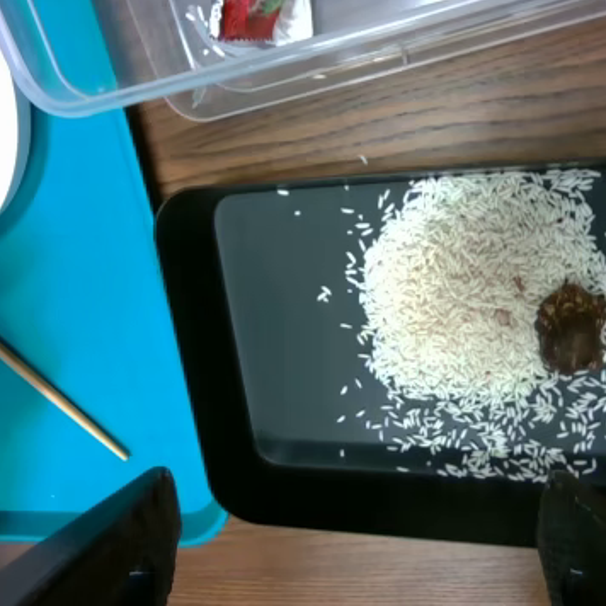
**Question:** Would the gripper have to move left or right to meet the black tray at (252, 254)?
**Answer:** left

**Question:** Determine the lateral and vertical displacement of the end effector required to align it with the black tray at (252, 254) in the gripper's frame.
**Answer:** left: 2.2 inches / down: 1.2 inches

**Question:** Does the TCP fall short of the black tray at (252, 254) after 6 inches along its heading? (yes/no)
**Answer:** yes

